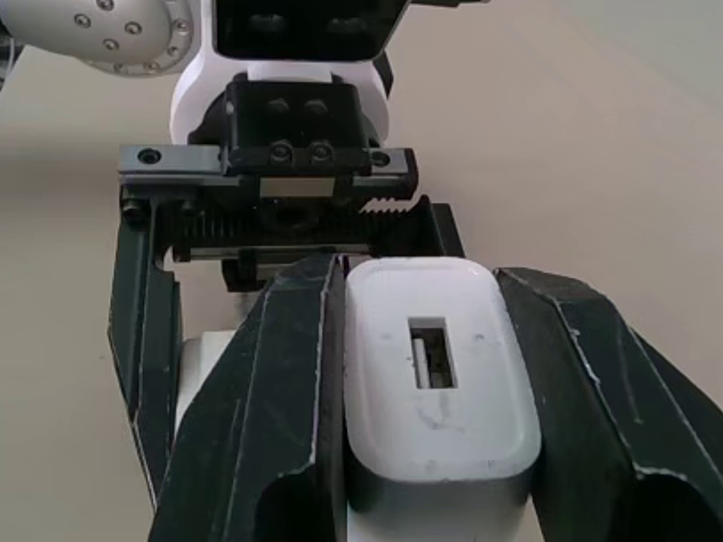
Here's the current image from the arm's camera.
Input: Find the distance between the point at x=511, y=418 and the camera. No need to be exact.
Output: 8 cm
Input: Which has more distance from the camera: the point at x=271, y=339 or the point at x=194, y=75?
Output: the point at x=194, y=75
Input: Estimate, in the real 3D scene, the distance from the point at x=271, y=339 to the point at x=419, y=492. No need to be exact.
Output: 2 cm
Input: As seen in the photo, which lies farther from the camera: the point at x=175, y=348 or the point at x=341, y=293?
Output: the point at x=175, y=348
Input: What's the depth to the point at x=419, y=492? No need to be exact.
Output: 8 cm
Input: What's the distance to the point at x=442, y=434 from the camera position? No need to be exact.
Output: 8 cm
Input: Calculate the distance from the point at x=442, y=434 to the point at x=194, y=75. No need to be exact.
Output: 15 cm
